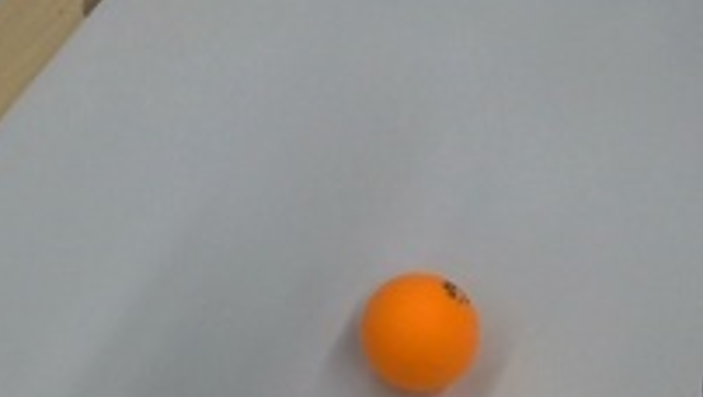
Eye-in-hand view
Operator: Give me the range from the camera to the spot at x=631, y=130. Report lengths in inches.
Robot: 13.1 in
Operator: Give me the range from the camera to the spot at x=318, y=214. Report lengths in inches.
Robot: 12.9 in
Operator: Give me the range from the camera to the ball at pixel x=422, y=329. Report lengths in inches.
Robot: 9.9 in
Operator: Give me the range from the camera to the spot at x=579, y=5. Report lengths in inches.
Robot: 14.8 in
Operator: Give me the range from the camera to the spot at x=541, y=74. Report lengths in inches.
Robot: 14.0 in
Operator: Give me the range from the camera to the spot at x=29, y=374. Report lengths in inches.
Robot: 11.8 in
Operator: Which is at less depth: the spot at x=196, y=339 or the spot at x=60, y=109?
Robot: The spot at x=196, y=339
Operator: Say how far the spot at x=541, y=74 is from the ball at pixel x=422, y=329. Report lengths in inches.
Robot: 6.1 in
